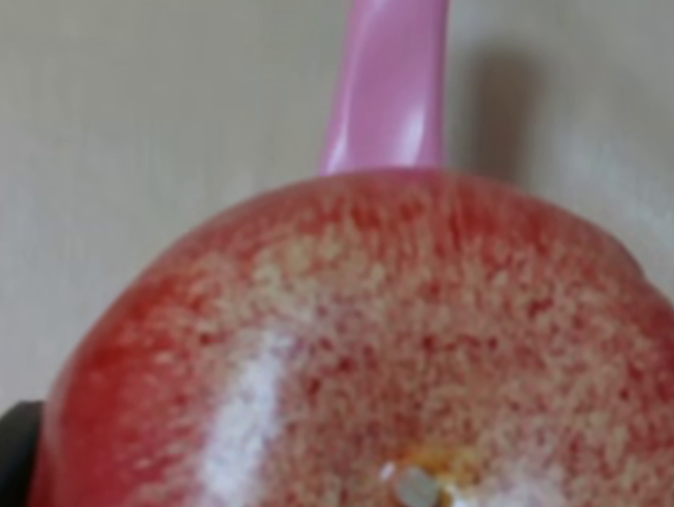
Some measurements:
Query: Looking at this photo, what's the depth of the red apple at (389, 414)? No need to be exact.
Result: around 8 centimetres
Query: Camera distance of the surface at (40, 19)? No need to be exact.
Result: around 23 centimetres
Query: Range to the surface at (372, 386)? No need to be exact.
Result: around 8 centimetres
Query: How far back from the lens is the surface at (144, 21)? No need to be exact.
Result: around 23 centimetres
Query: Can you see whether the surface at (35, 334) or the surface at (420, 390) is farther from the camera?
Result: the surface at (35, 334)
Query: How long would a straight line from the red apple at (389, 414) to the surface at (35, 334) be? No need to be exact.
Result: around 14 centimetres
Query: what's the real distance the surface at (588, 166) to the surface at (40, 19)
No need to be exact.
Result: around 12 centimetres
Query: Report the point-to-point distance between the surface at (372, 386) and the surface at (144, 21). No need to be exact.
Result: around 17 centimetres
